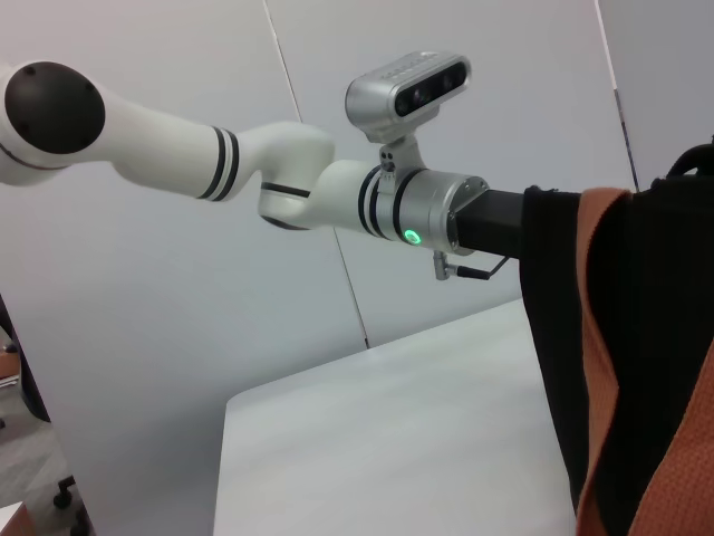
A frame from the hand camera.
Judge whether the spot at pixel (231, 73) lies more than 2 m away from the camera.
no
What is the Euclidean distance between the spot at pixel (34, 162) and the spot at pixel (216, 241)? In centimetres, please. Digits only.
37.3
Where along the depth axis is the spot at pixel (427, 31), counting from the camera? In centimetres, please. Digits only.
81.4
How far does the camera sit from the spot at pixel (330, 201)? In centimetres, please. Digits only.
54.4
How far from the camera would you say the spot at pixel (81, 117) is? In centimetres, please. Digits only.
44.1
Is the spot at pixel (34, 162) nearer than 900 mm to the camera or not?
yes
